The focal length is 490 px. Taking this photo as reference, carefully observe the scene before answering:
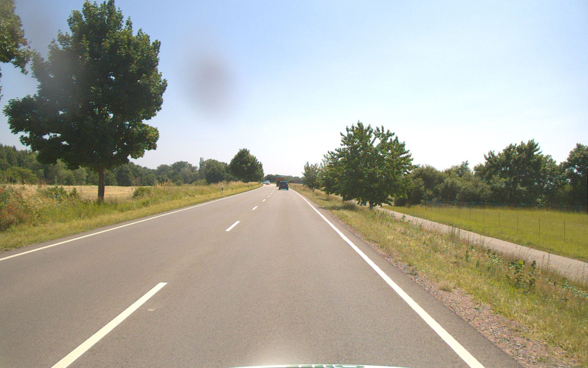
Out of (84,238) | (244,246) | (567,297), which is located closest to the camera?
(567,297)

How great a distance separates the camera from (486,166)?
192 ft

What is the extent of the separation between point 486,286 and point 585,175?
56511mm

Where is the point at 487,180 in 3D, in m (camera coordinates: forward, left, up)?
(55.48, -21.17, 0.06)

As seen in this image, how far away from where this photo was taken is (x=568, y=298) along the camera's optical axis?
7.53m

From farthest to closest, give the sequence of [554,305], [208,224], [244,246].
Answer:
[208,224] > [244,246] > [554,305]

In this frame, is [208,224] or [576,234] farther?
[576,234]

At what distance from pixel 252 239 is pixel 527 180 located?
50.5 metres

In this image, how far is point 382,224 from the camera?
797 inches

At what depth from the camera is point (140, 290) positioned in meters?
6.98

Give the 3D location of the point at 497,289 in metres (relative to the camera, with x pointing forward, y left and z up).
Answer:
(7.84, -3.16, -1.63)

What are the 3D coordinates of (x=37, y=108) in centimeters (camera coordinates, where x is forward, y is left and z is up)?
(2381, 1260, 334)

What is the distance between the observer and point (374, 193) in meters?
31.4

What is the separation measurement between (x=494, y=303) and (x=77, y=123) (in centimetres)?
2238

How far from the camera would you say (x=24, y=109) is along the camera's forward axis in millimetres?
22944

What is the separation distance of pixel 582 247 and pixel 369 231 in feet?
36.4

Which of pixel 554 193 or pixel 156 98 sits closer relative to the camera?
pixel 156 98

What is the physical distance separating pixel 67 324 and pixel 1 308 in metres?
1.24

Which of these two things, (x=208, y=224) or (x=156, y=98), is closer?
(x=208, y=224)

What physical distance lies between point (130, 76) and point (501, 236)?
20185 millimetres

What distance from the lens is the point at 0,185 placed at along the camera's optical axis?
1604 centimetres

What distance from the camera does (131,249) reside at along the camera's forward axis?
35.8ft

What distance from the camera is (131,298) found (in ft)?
21.2
